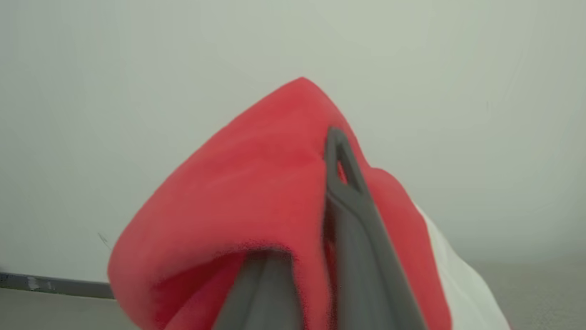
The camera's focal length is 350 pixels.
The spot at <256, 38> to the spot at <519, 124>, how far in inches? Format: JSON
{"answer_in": 24.2}
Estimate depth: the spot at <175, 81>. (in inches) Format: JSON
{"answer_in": 29.9}
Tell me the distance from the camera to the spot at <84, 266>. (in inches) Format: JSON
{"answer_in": 37.8}
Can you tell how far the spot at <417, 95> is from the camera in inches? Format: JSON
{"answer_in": 29.8}
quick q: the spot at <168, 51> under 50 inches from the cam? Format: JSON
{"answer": true}
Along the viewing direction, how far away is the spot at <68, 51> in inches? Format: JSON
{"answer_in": 29.1}
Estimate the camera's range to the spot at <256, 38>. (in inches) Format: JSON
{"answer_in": 28.3}
